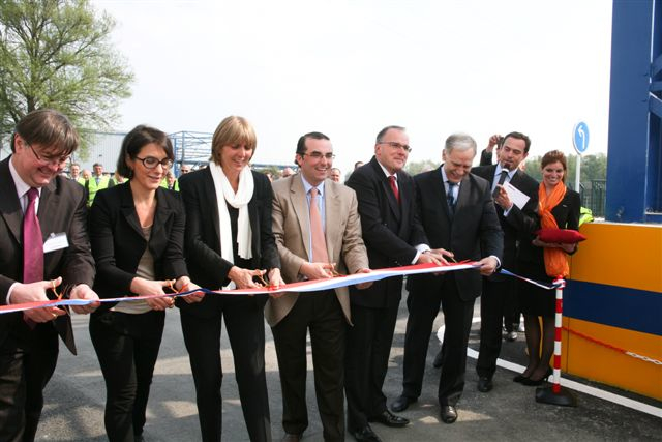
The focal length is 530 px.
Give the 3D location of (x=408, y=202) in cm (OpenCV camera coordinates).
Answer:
(62, -15, 424)

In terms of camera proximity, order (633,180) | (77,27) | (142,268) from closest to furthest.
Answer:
(142,268), (633,180), (77,27)

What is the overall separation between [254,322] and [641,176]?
3.93 meters

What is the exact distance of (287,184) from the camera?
375cm

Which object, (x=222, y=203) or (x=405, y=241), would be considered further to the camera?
(x=405, y=241)

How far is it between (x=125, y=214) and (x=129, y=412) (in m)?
1.18

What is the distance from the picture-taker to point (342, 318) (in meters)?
3.74

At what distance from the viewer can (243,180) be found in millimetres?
3336

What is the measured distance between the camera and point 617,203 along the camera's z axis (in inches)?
204

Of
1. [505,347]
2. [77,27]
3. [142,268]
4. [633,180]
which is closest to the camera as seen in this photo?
[142,268]

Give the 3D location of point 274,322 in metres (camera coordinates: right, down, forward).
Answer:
(-0.38, 0.69, 3.60)

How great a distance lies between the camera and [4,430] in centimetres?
257

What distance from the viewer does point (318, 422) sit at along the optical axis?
4148mm

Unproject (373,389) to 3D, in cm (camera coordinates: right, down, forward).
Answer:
(34, 133, 417)

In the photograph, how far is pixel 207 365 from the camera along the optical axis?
3.23 m

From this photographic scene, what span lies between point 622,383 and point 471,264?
2.15 metres

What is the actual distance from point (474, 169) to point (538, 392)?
2.38 meters

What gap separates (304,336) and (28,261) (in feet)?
5.94

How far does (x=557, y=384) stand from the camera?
4.60m

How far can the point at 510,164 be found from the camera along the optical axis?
5.28 m

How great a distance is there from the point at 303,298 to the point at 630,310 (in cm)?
314

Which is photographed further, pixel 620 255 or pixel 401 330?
pixel 401 330

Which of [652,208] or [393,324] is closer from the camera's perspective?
[393,324]
